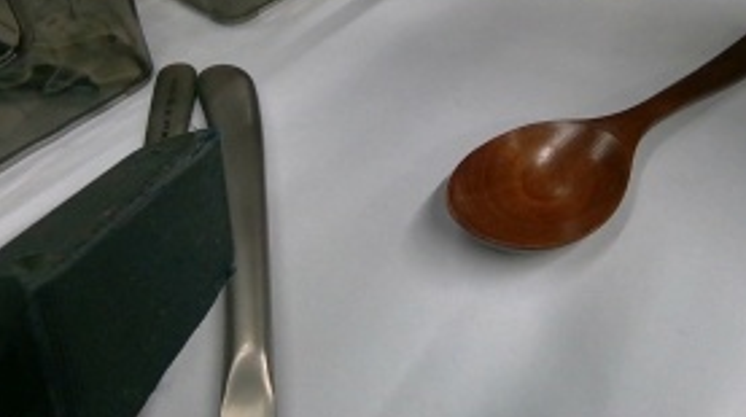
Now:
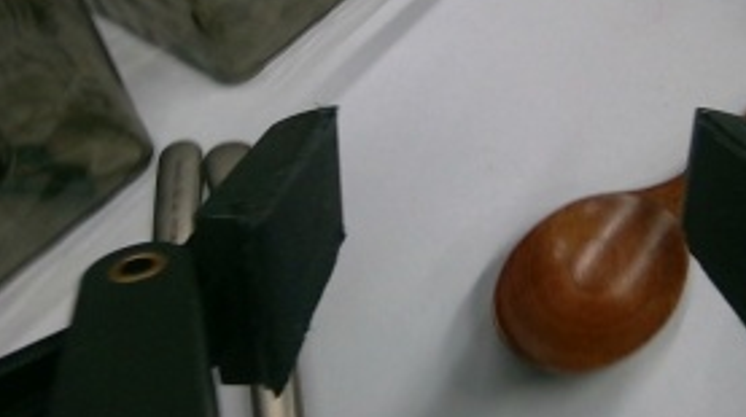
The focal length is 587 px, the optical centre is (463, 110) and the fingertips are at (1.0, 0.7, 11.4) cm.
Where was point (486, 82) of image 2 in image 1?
[458, 36]
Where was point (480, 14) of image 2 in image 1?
out of view
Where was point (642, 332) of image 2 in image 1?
[582, 225]
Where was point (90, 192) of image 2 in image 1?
[93, 94]
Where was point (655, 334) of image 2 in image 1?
[595, 230]
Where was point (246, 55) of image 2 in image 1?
[243, 0]
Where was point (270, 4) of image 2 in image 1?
out of view
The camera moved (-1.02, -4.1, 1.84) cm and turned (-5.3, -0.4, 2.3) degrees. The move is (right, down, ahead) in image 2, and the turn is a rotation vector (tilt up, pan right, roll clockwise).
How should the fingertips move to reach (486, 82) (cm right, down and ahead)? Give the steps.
In image 1: (458, 36)
Lens distortion: small
Without the rotation = (458, 36) rotated by (5.3, 0.4, -2.3) degrees = (458, -20)
Disparity in y = -20 - 82 = -102 px
Pixels from centre = -20 - 110 = -130 px
Depth = (focal length × move down - pixels from centre × move ahead) / disparity = (587 × (-4.1) - (-130) × 1.84) / (-102) = (-2406.7 - (-239.2)) / (-102) = -2167.5 / (-102) = 21.2 cm
Right of the camera = (x - centre x) × depth / focal length = (486 - 463) × 21.2 / 587 = 0.8 cm
Down from the camera = (y - centre y) × depth / focal length = (82 - 110) × 21.2 / 587 = -1.0 cm
From the fingertips = (right, down, depth) - fingertips = (0.8, -1.0, 21.2) - (1.0, 0.7, 11.4) = (-0.2, -1.7, 9.8) cm
If I closed now, would that point be between the fingertips? no
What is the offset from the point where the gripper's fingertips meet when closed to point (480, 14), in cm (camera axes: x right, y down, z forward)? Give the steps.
In image 1: out of view, so can't triangulate
Depth by eye ≈ 24.0 cm
Right of the camera = (x - centre x) × depth / focal length = (480 - 463) × 24.0 / 587 = 0.7 cm
Down from the camera = (y - centre y) × depth / focal length = (14 - 110) × 24.0 / 587 = -3.9 cm
From the fingertips = (right, down, depth) - fingertips = (0.7, -3.9, 24.0) - (1.0, 0.7, 11.4) = (-0.3, -4.6, 12.6) cm
If I closed now, would that point be between the fingertips? no
